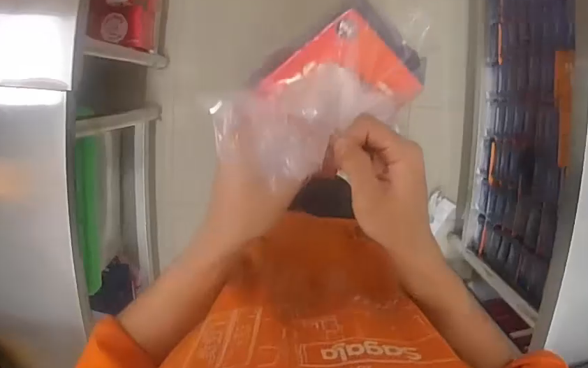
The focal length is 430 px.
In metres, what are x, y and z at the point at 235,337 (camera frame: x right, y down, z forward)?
(-0.042, 0.109, 0.286)

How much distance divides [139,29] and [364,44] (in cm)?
93.7

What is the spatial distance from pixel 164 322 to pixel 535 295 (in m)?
0.89

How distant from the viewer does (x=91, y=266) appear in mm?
1025

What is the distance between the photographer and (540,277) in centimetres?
89.1

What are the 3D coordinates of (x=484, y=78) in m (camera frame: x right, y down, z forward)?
(0.595, -0.315, 1.217)

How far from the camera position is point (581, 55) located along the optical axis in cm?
61.3

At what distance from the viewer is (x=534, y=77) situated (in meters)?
0.93

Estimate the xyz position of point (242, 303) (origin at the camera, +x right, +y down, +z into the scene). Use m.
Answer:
(-0.041, 0.095, 0.328)

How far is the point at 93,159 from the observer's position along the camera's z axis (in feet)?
3.25

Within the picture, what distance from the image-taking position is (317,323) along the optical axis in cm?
33.3

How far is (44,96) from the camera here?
0.61 metres

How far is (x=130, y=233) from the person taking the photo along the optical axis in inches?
51.74

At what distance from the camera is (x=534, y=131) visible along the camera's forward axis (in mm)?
929
